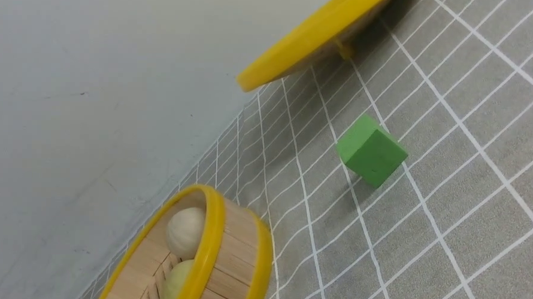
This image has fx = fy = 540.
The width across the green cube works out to five centimetres.
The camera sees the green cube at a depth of thirty-nine centimetres.
